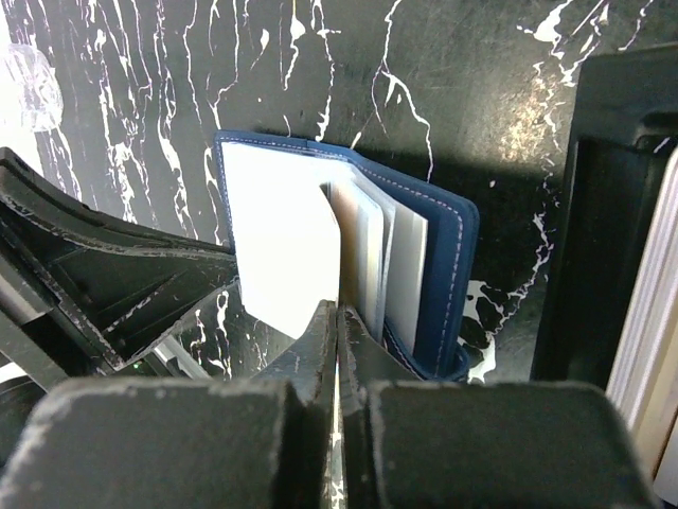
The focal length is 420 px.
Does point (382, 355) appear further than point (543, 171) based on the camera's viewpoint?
No

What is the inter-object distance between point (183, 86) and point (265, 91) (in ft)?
0.240

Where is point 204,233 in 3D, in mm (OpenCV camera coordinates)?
(-90, -16, 269)

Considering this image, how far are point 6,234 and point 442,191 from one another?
0.155 metres

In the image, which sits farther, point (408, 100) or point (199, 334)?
point (199, 334)

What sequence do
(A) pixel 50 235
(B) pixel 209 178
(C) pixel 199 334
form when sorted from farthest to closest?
1. (C) pixel 199 334
2. (B) pixel 209 178
3. (A) pixel 50 235

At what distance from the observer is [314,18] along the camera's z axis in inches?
6.21

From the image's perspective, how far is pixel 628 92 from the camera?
6.3 centimetres

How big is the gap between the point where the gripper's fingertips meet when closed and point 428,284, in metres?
0.034

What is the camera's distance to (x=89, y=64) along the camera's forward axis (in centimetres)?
31.2

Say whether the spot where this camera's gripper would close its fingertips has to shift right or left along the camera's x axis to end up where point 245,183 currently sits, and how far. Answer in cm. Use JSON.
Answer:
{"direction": "left", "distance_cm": 4.4}

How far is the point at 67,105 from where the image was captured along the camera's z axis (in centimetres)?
37.2

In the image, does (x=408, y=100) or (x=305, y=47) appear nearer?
(x=408, y=100)

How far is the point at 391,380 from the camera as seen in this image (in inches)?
3.17

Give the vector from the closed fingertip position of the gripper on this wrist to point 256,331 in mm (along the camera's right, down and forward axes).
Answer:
(-53, 26, 114)

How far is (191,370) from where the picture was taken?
36.0 centimetres

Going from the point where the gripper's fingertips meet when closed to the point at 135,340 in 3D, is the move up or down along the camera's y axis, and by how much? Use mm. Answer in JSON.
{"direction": "down", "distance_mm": 21}

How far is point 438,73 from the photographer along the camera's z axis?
132 millimetres

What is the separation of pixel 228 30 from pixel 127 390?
0.201 metres

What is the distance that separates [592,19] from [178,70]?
0.208 m

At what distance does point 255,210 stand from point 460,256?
0.347 ft

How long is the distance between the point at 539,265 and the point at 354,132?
3.29 inches

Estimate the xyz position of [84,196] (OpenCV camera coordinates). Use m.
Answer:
(-0.266, -0.064, 0.422)

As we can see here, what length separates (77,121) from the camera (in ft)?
1.201

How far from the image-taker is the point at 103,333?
186mm

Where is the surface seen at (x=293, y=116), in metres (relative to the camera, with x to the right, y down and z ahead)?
(-0.022, -0.062, 0.181)

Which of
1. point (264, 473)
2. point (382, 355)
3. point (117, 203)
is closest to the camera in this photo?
point (264, 473)
